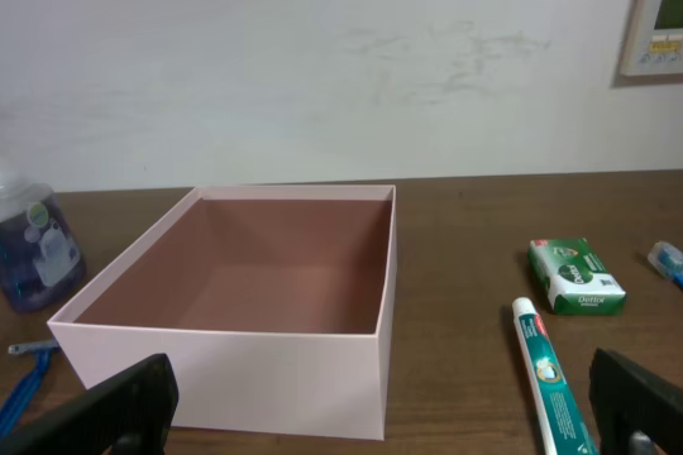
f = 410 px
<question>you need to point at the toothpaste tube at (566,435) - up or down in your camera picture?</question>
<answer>down</answer>
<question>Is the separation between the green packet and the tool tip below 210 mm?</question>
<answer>no</answer>
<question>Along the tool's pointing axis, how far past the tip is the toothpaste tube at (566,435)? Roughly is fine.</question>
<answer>97 mm</answer>
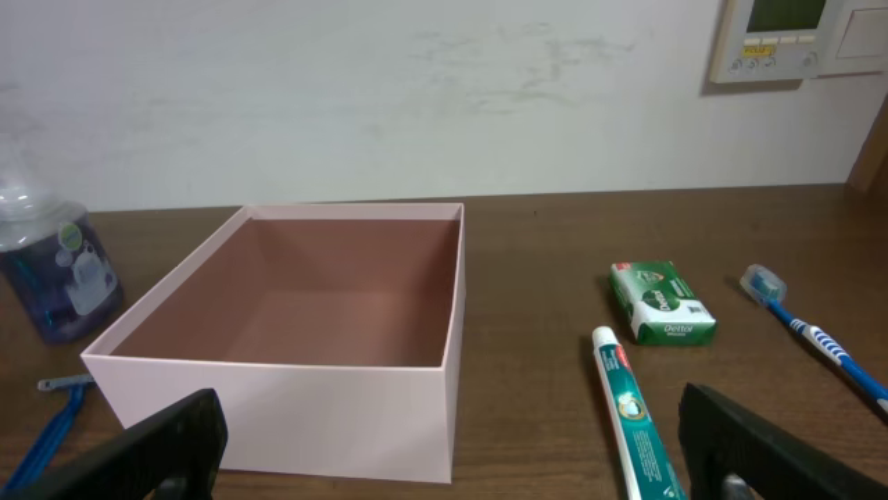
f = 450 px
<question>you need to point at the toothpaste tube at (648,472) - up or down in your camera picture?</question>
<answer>down</answer>
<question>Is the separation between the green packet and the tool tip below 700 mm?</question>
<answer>yes</answer>
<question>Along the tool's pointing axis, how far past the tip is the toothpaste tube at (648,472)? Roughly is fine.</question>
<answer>100 mm</answer>
